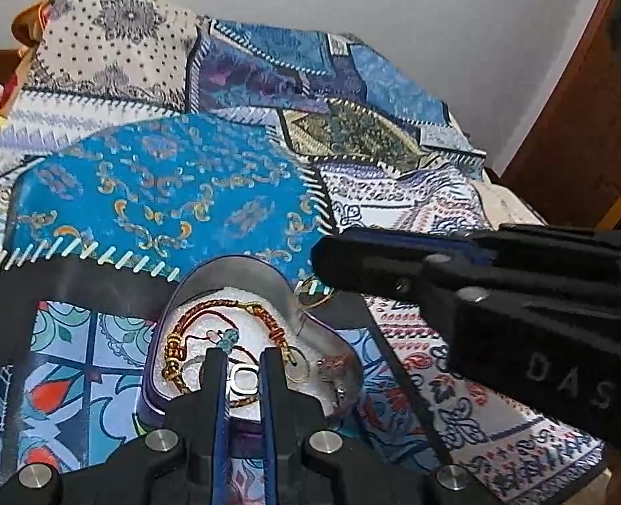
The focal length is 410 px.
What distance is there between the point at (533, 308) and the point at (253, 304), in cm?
Roughly 15.1 cm in a straight line.
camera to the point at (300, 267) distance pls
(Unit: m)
The point at (300, 267) sits about 0.272 m away.
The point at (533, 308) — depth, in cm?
Depth: 7.7 cm.
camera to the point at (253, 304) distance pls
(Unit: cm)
The camera is 20.6 cm from the point at (253, 304).
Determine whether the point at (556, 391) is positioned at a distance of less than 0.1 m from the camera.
Yes
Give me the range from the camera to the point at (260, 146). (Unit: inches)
Depth: 15.7 in.
